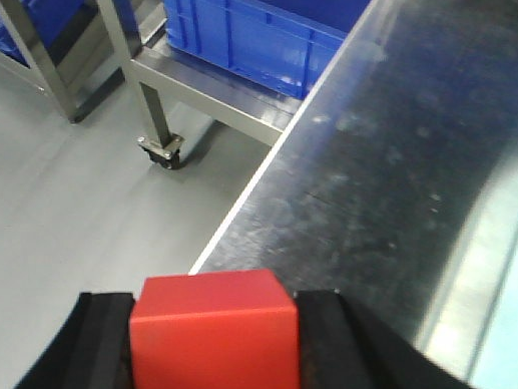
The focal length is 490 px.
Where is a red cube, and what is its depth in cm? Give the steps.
Location: (215, 342)
Edges: (132, 364), (298, 358)
Size in pixels = sqrt((298 - 132)^2 + (364 - 358)^2) = 166 px
True size: about 3.4 cm
Depth = focal length * true size / size in pixels = 490 * 3.4 / 166 = 10.0 cm
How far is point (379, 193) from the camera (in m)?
0.291
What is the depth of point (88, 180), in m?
1.265
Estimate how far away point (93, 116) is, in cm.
137.4
